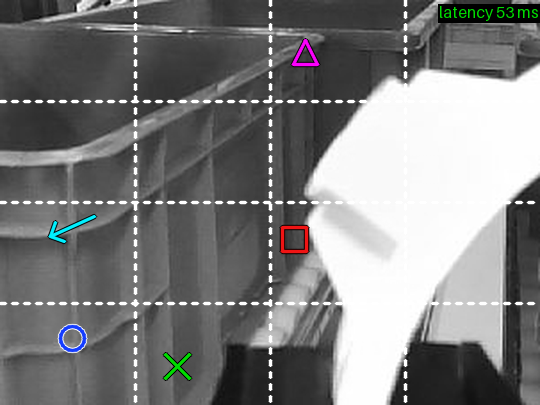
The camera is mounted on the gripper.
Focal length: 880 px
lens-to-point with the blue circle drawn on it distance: 354 mm
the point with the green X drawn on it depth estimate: 440 mm
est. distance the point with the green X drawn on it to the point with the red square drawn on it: 227 mm
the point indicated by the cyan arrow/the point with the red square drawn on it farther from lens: the point with the red square drawn on it
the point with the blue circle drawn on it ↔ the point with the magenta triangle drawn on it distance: 338 mm
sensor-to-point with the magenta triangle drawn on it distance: 633 mm
